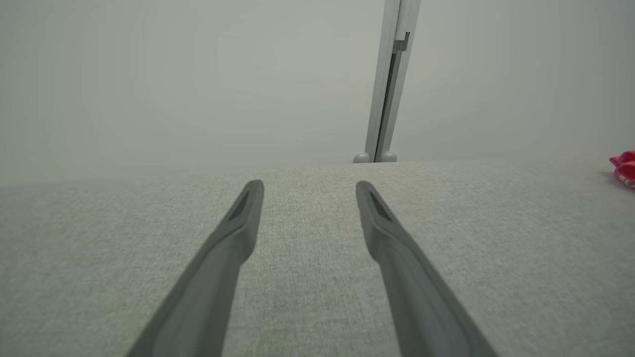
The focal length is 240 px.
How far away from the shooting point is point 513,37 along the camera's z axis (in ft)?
1.627

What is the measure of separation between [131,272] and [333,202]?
14.6 centimetres

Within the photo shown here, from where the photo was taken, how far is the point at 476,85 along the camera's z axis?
54.0 cm

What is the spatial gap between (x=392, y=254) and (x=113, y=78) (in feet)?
1.893

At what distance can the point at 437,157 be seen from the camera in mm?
626

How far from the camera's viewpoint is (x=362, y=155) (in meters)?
0.588

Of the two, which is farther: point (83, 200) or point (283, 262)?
point (83, 200)

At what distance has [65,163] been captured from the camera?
0.496 meters

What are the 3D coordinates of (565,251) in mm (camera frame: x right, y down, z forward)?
(172, 55, 159)

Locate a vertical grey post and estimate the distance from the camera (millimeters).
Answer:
(389, 79), 526 millimeters

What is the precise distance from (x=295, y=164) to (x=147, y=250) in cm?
42.8

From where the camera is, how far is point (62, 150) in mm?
482

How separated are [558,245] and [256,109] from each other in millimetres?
485

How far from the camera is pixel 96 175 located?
51.7 centimetres

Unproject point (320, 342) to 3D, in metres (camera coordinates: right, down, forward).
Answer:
(0.002, 0.078, 0.109)

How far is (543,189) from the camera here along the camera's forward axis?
23.5 cm

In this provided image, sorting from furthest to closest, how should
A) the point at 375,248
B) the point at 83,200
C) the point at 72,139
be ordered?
the point at 72,139, the point at 83,200, the point at 375,248

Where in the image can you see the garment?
[624, 168]

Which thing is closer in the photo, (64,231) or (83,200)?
(64,231)
